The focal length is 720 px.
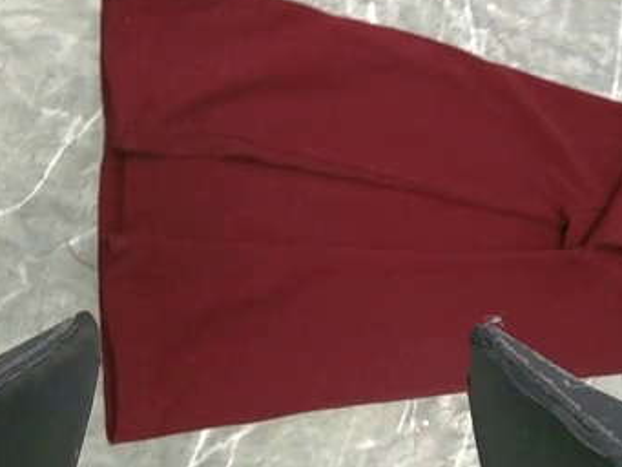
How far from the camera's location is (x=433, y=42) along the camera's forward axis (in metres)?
0.512

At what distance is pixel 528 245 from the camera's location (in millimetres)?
534

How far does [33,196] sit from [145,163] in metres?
0.060

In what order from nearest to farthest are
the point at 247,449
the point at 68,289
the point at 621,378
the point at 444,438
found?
the point at 68,289
the point at 247,449
the point at 444,438
the point at 621,378

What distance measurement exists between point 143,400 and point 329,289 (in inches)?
5.14

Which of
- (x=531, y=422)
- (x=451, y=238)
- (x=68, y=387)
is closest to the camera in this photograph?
(x=531, y=422)

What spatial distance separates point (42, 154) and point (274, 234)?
0.134 metres

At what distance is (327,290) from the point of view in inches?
16.81

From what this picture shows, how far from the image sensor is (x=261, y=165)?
41.9cm

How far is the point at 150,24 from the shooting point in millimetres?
394

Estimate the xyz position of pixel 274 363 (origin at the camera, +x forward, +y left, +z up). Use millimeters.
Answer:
(396, 20, -73)

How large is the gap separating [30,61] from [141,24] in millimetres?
64

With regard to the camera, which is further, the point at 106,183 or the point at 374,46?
the point at 374,46

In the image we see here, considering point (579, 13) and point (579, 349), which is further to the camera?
point (579, 13)

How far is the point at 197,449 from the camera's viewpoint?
36.9cm

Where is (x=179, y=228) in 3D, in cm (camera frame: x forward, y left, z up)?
(38.5, 7.1, 0.2)

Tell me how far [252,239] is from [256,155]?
1.90 inches

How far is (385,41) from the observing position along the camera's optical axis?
487 mm

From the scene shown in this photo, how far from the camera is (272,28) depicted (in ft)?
1.434

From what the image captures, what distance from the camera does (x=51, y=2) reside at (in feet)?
1.224

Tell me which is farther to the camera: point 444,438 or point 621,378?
point 621,378

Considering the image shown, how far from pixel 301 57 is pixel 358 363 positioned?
0.627 ft

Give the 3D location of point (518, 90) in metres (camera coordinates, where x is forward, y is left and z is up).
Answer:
(0.553, -0.160, 0.110)
